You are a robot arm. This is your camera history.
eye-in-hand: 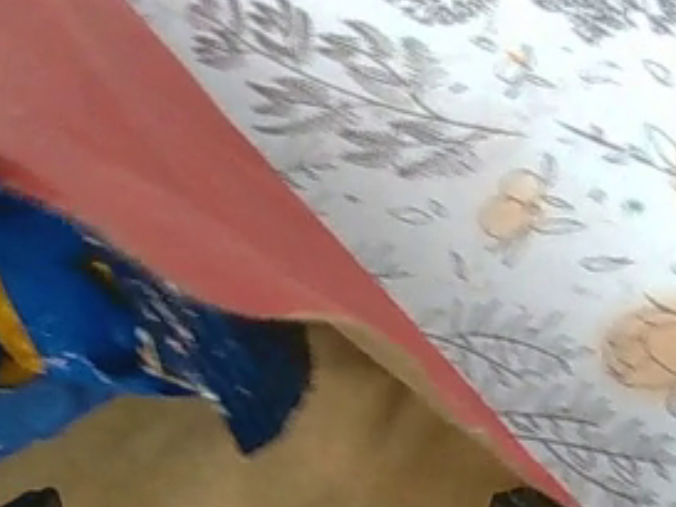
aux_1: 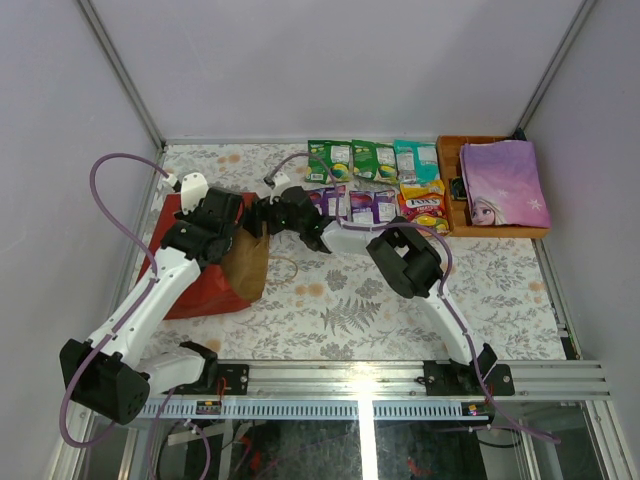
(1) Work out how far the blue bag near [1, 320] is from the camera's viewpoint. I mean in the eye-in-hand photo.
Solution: 8.3 in
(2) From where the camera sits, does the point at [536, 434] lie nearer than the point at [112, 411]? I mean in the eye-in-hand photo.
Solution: Yes
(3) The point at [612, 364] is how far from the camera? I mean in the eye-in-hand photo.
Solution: 7.5 in
